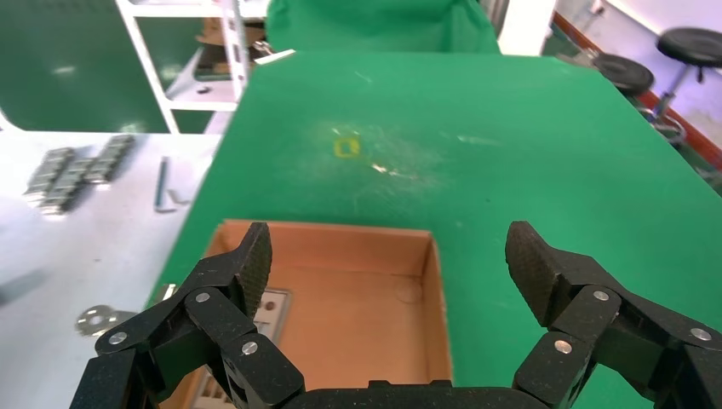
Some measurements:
depth of the point at (x=584, y=86)
[mm] Digits only. 603
quick check: the point at (x=439, y=219) or the point at (x=231, y=277) closer to cam? point at (x=231, y=277)
Report the depth value at the point at (x=421, y=174). [mm] Digits only. 439
how far the point at (x=439, y=219) from the point at (x=16, y=358)
[mm] Digits only. 479
Depth to the point at (x=575, y=159), please. [mm] Digits only. 463
What depth does the camera see the point at (x=16, y=358) at in mm? Digits only. 398
Could you estimate how far the point at (x=242, y=197) is from the camera in mm? Digits only. 416
